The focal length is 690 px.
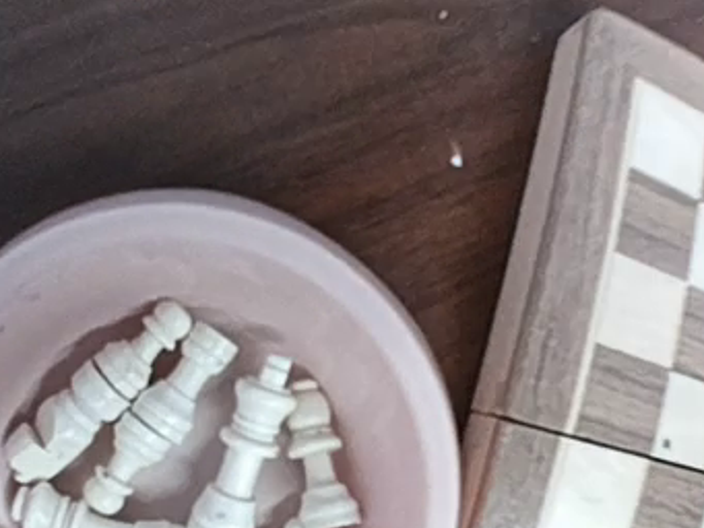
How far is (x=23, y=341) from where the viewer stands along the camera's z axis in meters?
0.158

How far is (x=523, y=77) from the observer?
0.774 ft

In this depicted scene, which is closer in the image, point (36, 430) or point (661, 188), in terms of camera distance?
point (36, 430)

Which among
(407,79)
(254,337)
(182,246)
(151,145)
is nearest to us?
(182,246)

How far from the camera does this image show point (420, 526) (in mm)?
159

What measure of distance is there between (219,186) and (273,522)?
0.329ft

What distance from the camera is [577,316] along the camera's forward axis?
0.200m

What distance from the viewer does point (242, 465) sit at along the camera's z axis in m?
0.175

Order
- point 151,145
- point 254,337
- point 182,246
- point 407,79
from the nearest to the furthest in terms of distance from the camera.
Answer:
point 182,246 → point 254,337 → point 151,145 → point 407,79

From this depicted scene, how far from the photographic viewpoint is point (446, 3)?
23.4cm

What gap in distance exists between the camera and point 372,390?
17.0 cm

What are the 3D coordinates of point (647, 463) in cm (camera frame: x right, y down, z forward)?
(9.3, 6.1, 19.9)

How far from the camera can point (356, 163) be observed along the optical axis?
0.717 ft

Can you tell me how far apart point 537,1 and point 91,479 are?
22.0 cm

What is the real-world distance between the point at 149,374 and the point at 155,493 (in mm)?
33

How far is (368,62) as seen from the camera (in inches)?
8.82

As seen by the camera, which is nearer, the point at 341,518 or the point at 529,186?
the point at 341,518

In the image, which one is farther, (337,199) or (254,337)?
(337,199)

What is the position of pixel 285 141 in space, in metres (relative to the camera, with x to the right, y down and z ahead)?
(-0.020, -0.038, 0.215)

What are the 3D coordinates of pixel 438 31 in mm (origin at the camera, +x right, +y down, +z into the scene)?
(30, -81, 231)

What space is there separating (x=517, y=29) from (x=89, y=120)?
14.9 cm

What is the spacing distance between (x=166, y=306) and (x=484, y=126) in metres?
0.121

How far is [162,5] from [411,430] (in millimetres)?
155
